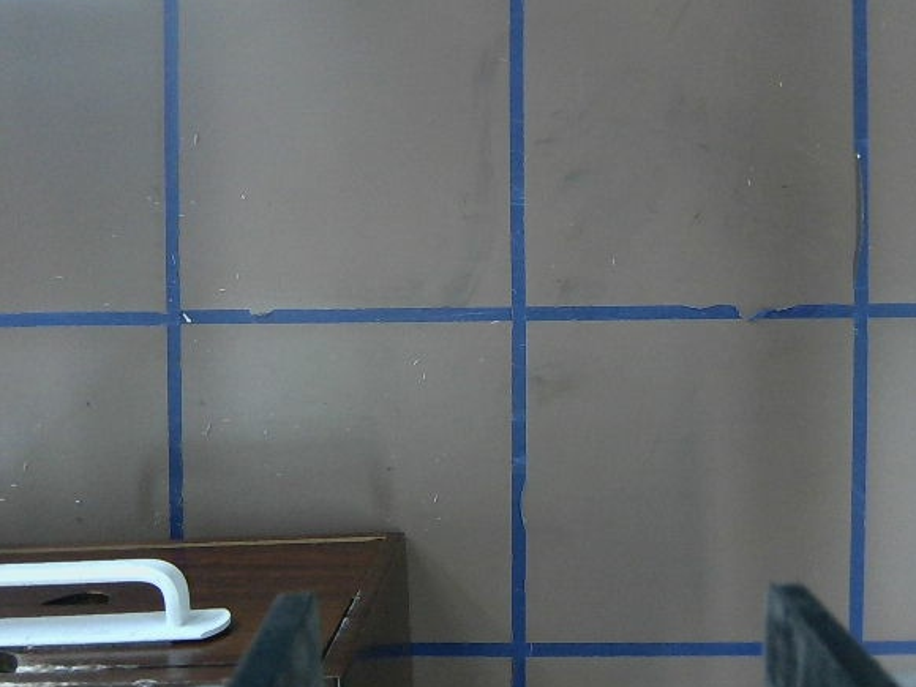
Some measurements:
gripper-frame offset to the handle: left by 18 cm / down by 11 cm / forward by 21 cm
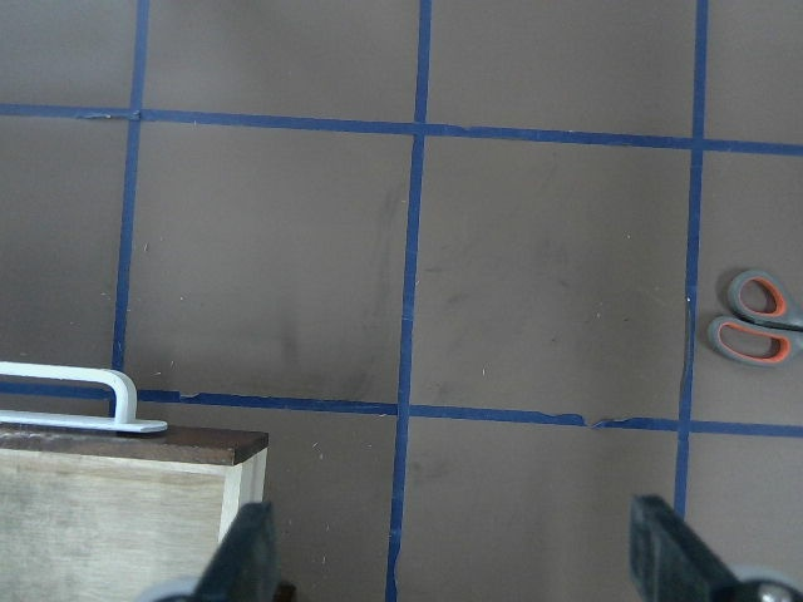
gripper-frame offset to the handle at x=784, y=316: right by 30 cm / up by 1 cm / forward by 33 cm
